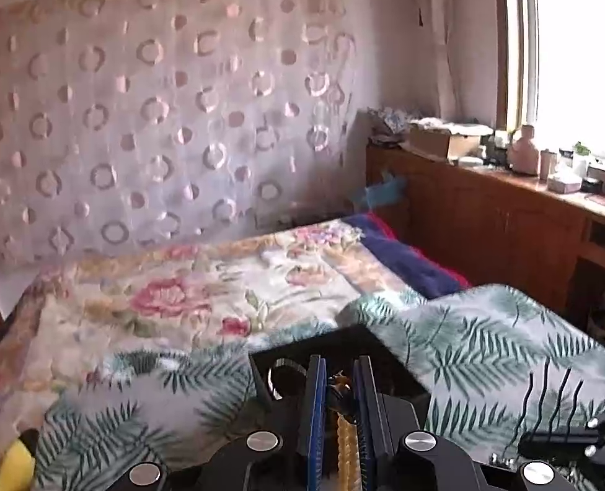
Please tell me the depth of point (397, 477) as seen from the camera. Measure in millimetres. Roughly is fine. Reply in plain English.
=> Looks like 67 millimetres.
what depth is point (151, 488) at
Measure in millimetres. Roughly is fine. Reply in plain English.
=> Estimated at 61 millimetres.
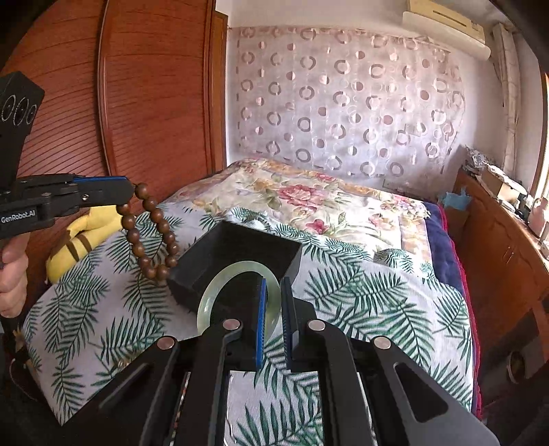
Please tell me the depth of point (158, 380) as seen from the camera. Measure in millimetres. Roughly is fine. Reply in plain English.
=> Looks like 47 millimetres.
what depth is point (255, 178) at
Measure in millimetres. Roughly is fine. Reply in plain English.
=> Estimated at 1265 millimetres.
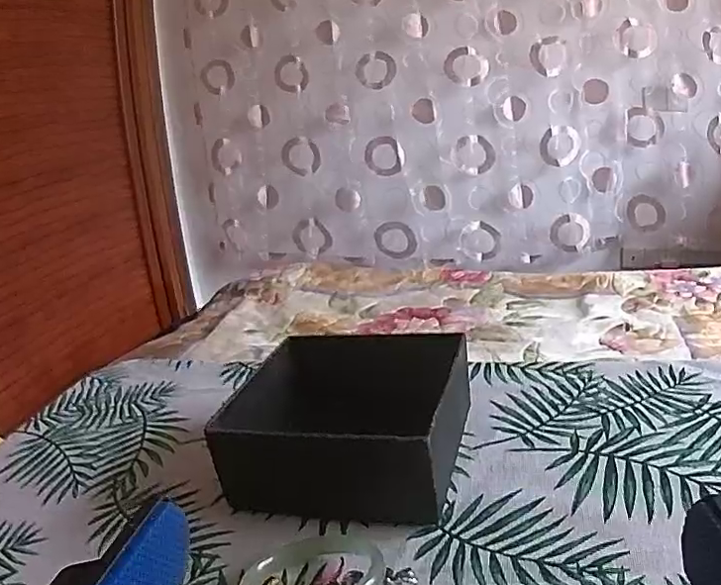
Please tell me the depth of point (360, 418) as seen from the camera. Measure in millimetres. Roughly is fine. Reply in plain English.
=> Looks like 410 millimetres.
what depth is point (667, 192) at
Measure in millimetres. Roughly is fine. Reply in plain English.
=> Estimated at 1967 millimetres.
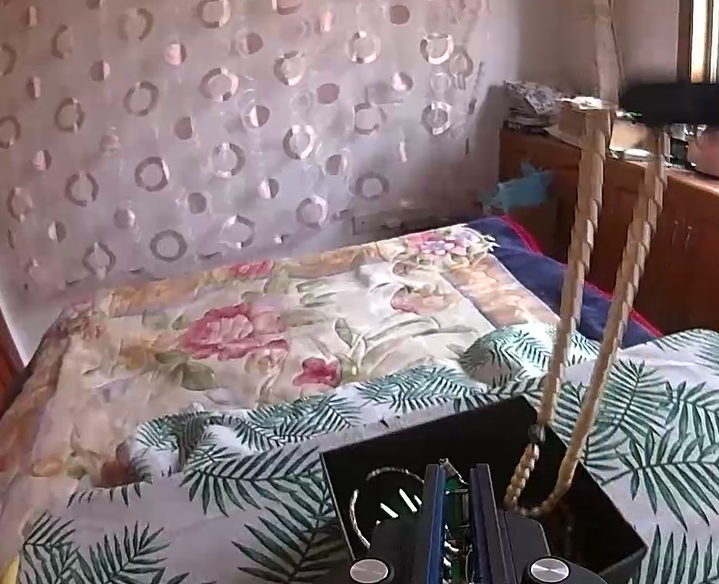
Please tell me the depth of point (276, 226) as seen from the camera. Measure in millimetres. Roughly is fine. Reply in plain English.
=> Looks like 2073 millimetres.
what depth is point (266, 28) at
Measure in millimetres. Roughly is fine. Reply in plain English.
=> Estimated at 1704 millimetres.
